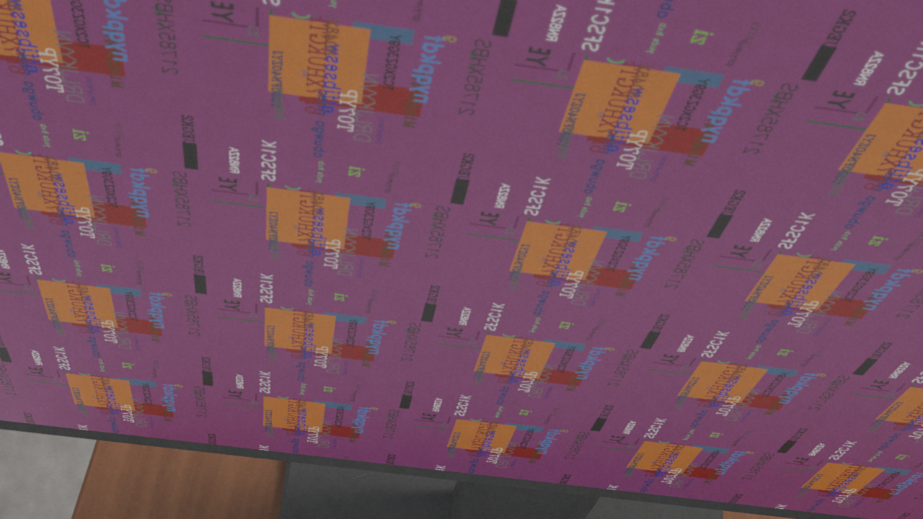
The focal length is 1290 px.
depth to pixel column 446, row 463 (centimetres) = 51
farther from lens, pixel column 541, row 375 or pixel column 336, row 14 = pixel column 541, row 375
Euclidean distance pixel column 336, row 14 to pixel column 446, row 463 (centimetres) = 26
